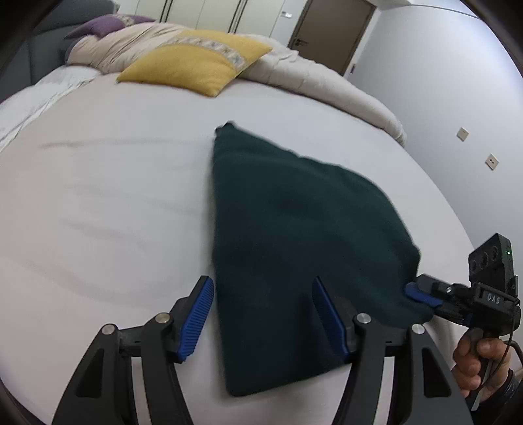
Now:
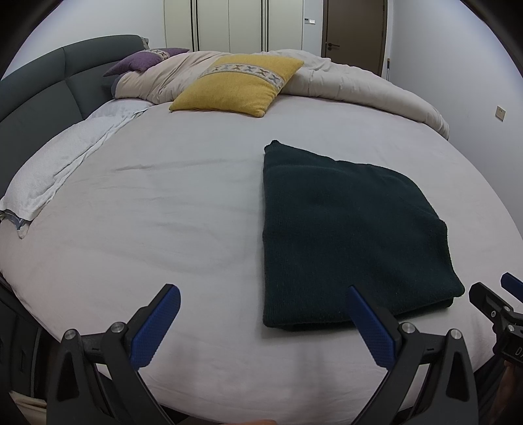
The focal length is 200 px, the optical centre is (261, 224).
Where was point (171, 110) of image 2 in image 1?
[117, 81]
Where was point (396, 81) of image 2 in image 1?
[360, 86]
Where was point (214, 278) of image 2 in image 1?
[143, 312]
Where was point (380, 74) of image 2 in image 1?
[343, 76]
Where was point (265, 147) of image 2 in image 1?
[217, 129]
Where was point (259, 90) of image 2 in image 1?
[218, 68]
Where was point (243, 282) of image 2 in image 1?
hidden
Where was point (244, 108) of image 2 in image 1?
[196, 85]
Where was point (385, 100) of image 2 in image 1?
[347, 101]
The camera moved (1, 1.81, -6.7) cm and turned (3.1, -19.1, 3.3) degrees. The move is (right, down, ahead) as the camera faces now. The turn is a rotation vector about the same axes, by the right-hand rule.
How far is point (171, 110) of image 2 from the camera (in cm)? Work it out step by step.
Match in image 1: (117, 81)
Lens distortion: too large to triangulate
Estimated depth ≈ 67.0 cm
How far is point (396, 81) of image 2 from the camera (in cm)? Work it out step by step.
Match in image 1: (360, 86)
Lens distortion: too large to triangulate
Estimated depth ≈ 164.7 cm
